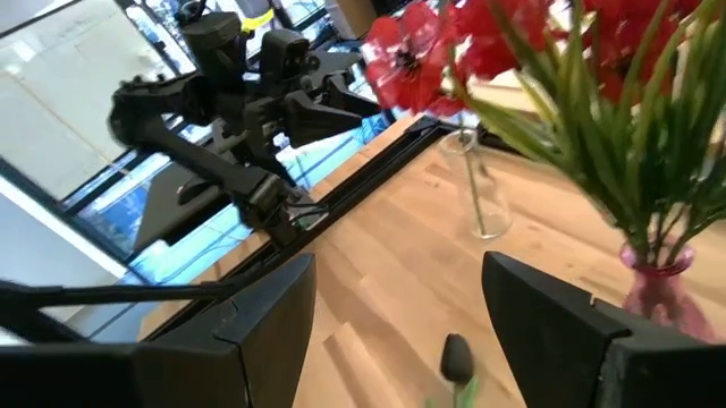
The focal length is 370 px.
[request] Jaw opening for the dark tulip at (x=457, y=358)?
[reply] Around 2.9 centimetres.
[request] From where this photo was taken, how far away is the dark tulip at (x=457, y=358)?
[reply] Around 35.5 centimetres.
